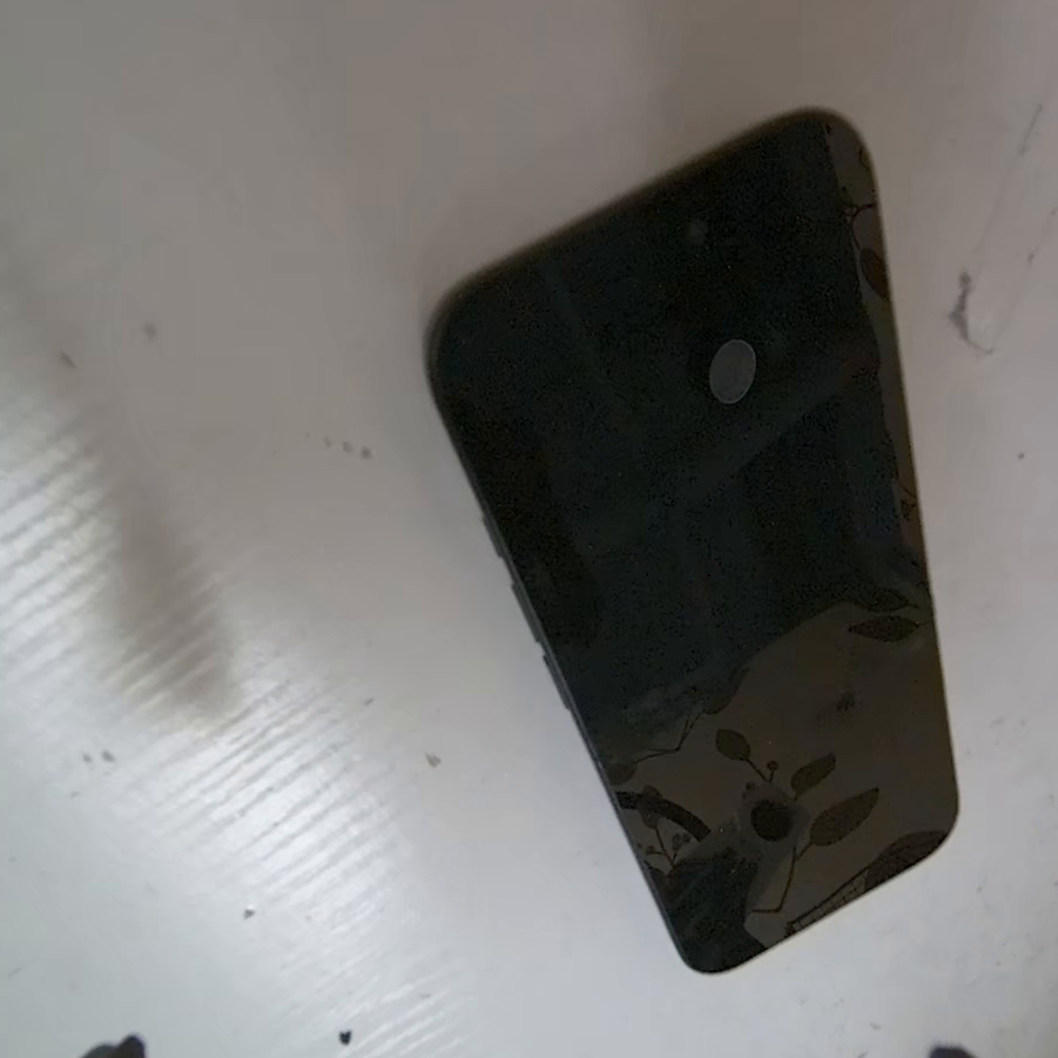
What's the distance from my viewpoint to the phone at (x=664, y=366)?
Somewhere near 12.1 centimeters.
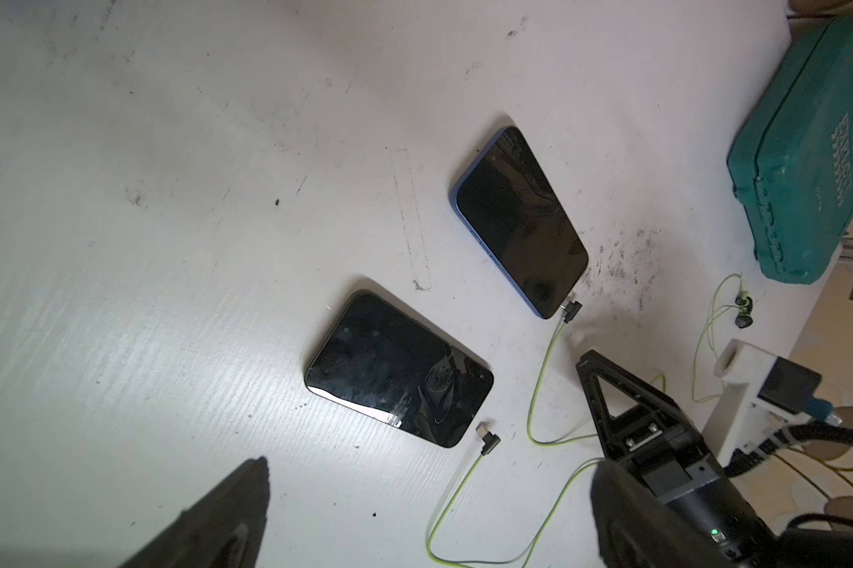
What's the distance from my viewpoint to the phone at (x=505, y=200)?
Somewhere near 24.2 centimeters.
